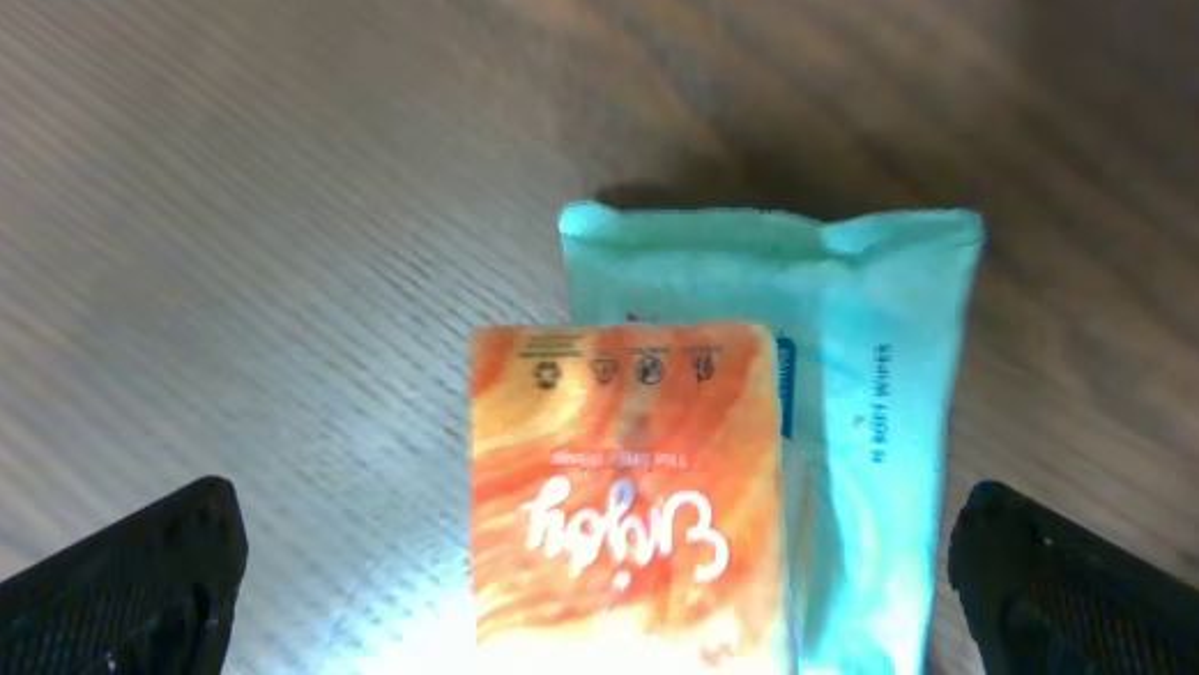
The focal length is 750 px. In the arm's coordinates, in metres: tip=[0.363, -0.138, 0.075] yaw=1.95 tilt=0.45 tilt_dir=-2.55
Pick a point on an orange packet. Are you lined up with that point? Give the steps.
Orange packet: at (629, 560)
Going straight down, the gripper lands at: (599, 474)
Offset right in the image ≈ 0.005 m
Offset up in the image ≈ -0.013 m
Image right, in the arm's axes = (cos(yaw), sin(yaw)) = (cos(1.95), sin(1.95)) = (-0.370, 0.929)
Image up, in the arm's axes = (-sin(yaw), cos(yaw)) = (-0.929, -0.370)
Move = offset right × image right + offset up × image up = 0.005 × (-0.370, 0.929) + (-0.013) × (-0.929, -0.370) = (0.010, 0.009) m
Target = tip + move = (0.363, -0.138) + (0.010, 0.009) = (0.373, -0.129) m
Length of the move = √(0.010² + 0.009²) = 0.013 m
Lined up (within 0.02 m)? 0.013 < 0.02, so yes
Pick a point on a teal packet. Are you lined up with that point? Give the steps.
Teal packet: at (854, 284)
Going straight down, the gripper lands at: (599, 474)
Offset right in the image ≈ 0.046 m
Offset up in the image ≈ 0.029 m
Image right, in the arm's axes = (cos(yaw), sin(yaw)) = (cos(1.95), sin(1.95)) = (-0.370, 0.929)
Image up, in the arm's axes = (-sin(yaw), cos(yaw)) = (-0.929, -0.370)
Move = offset right × image right + offset up × image up = 0.046 × (-0.370, 0.929) + 0.029 × (-0.929, -0.370) = (-0.044, 0.032) m
Target = tip + move = (0.363, -0.138) + (-0.044, 0.032) = (0.319, -0.106) m
Length of the move = √((-0.044)² + 0.032²) = 0.054 m
Lined up (within 0.02 m)? 0.054 ≥ 0.02, so no
